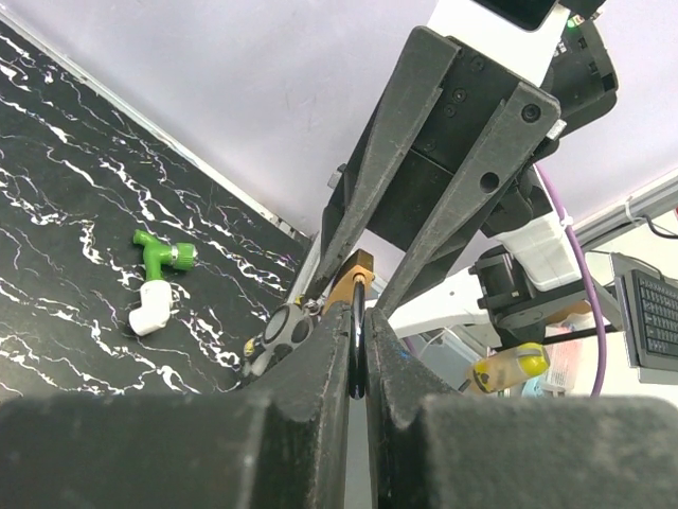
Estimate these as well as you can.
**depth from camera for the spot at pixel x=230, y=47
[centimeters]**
69.7 centimeters.

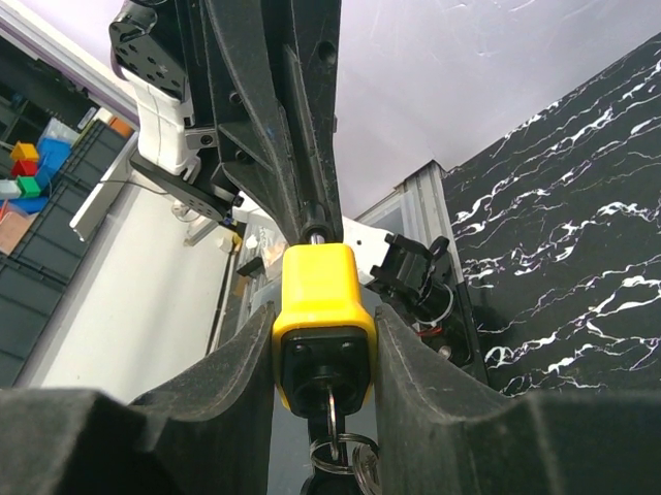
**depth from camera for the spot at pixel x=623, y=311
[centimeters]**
46.4 centimeters.

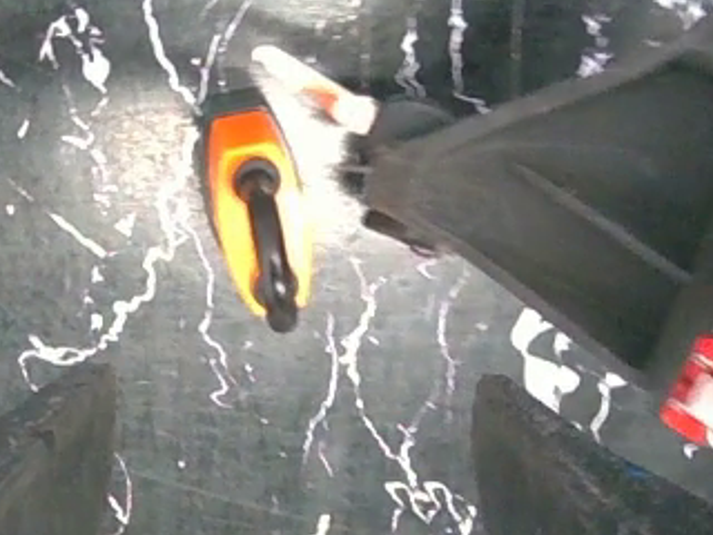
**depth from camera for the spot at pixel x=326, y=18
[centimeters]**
24.2 centimeters.

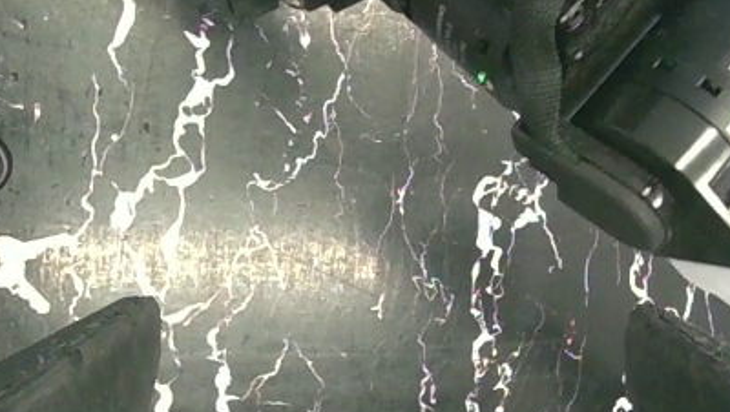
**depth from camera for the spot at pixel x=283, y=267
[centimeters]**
45.0 centimeters.

